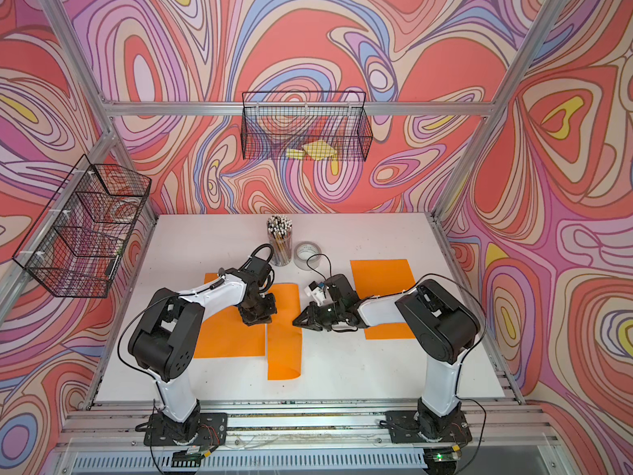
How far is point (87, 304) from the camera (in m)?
0.867
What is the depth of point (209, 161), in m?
1.081
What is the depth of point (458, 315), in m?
0.536
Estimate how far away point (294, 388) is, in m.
0.822
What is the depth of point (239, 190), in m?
1.181
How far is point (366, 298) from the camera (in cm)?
74.5
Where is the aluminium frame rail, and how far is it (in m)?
(350, 423), 0.772 m
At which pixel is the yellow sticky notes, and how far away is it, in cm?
(318, 148), 93.3 cm
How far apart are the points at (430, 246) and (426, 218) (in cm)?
15.1
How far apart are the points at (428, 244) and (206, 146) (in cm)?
90.4
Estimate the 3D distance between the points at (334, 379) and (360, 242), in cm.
50.6
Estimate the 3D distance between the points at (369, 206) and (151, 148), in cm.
86.5
